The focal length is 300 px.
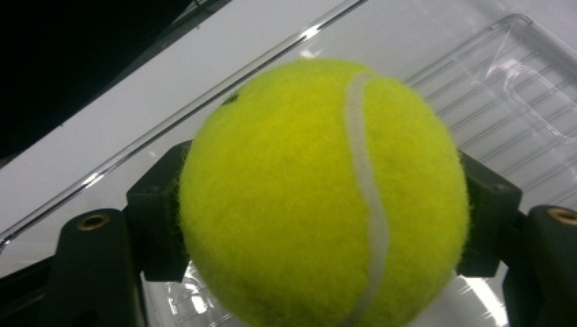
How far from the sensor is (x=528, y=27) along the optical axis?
15.4 centimetres

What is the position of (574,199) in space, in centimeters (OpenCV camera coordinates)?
(12.4, 1.6, 12.7)

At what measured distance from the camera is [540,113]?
140 mm

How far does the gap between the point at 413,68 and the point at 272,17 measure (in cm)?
10.3

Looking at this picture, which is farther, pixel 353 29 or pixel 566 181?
pixel 353 29

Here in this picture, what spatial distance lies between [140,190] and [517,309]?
0.091 meters

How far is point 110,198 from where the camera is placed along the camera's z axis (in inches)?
7.79

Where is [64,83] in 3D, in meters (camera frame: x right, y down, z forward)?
(-0.754, -0.268, 0.990)

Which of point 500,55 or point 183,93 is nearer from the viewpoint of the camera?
point 500,55

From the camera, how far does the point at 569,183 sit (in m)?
0.129

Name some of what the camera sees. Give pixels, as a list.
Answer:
- yellow tennis ball (324, 195)

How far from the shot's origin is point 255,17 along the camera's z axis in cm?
20.9

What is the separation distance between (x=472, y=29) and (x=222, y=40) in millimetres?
158

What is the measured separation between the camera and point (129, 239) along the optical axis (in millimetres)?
66

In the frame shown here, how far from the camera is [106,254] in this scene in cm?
6.0

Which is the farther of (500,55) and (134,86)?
(134,86)

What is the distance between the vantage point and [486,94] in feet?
0.490

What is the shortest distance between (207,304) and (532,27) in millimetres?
224
